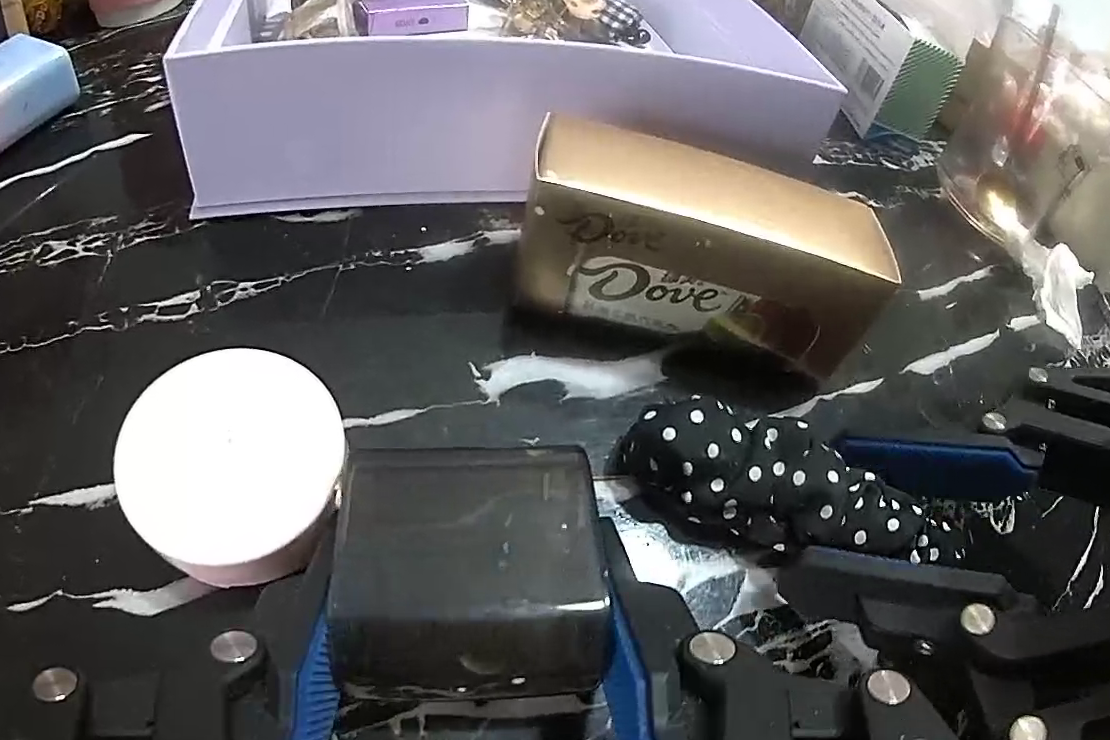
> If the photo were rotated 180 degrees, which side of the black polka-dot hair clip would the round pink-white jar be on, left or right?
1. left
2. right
2. right
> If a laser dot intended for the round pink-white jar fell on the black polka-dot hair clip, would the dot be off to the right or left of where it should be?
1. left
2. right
2. right
